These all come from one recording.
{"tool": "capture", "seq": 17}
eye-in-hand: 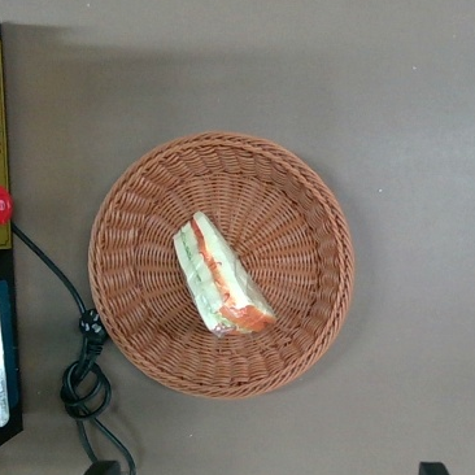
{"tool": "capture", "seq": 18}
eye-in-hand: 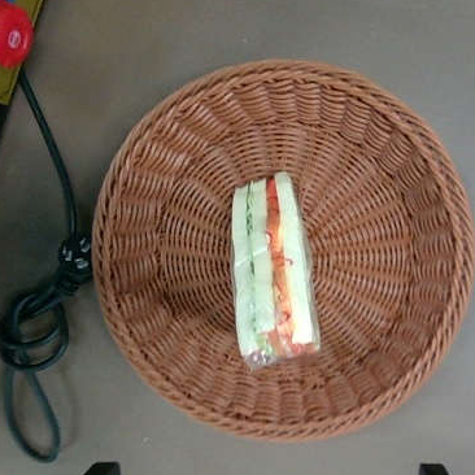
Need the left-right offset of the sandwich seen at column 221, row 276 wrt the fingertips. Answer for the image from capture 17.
7.6 centimetres left
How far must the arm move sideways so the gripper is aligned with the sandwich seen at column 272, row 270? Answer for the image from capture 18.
1.3 centimetres left
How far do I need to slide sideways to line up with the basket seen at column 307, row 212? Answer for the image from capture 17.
1.1 centimetres right
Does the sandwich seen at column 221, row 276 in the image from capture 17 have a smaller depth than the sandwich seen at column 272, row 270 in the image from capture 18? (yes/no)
No
